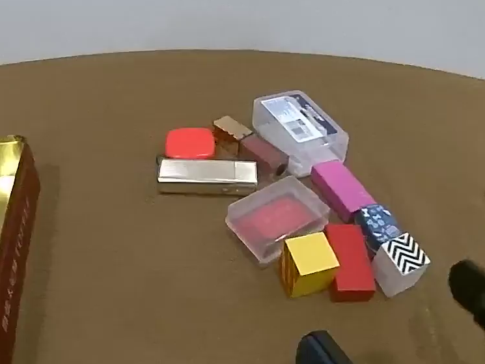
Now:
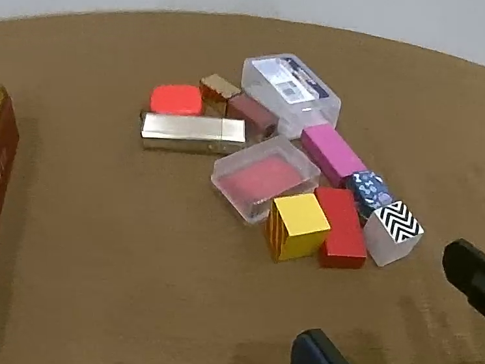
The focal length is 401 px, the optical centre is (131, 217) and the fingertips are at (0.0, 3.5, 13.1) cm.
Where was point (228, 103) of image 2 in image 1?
[240, 144]
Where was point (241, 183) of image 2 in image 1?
[254, 224]
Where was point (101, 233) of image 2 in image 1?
[123, 278]
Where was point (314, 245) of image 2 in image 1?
[324, 281]
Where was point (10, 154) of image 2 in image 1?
[33, 202]
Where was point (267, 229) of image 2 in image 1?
[280, 269]
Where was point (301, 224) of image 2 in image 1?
[311, 264]
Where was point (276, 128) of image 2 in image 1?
[286, 167]
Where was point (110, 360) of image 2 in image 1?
out of view
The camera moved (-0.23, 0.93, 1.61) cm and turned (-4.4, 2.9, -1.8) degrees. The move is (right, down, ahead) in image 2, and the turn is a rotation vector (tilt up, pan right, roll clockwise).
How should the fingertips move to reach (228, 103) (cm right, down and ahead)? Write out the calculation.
In image 1: (240, 144)
Lens distortion: too large to triangulate
Depth by eye ≈ 33.0 cm
Right of the camera ≈ 8.4 cm
Down from the camera ≈ -9.9 cm
Offset = (right, down, depth) − fingertips = (8.4, -9.9, 33.0) − (0.0, 3.5, 13.1) = (8.4, -13.4, 19.9) cm
Between the fingers? no
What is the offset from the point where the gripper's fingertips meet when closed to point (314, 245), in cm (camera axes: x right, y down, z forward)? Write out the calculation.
In image 1: (324, 281)
Lens distortion: too large to triangulate
Depth by eye ≈ 23.9 cm
Right of the camera ≈ 11.7 cm
Down from the camera ≈ 1.7 cm
Offset = (right, down, depth) − fingertips = (11.7, 1.7, 23.9) − (0.0, 3.5, 13.1) = (11.7, -1.8, 10.8) cm
Between the fingers? no
